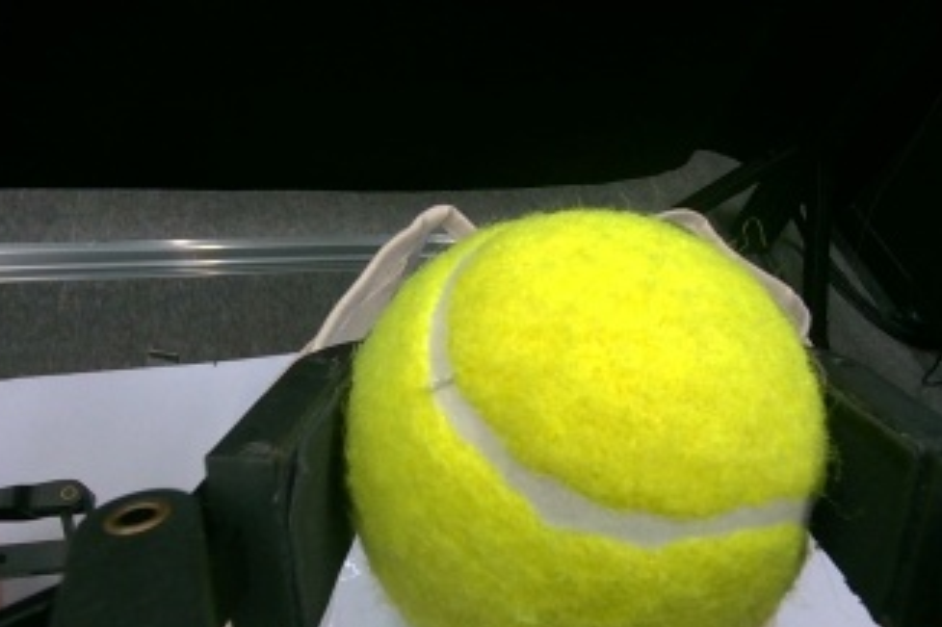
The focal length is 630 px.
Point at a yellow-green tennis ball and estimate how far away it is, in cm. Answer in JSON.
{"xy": [585, 423], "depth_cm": 6.6}
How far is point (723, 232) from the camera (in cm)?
153.0
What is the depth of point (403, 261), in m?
0.265
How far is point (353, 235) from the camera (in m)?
1.319
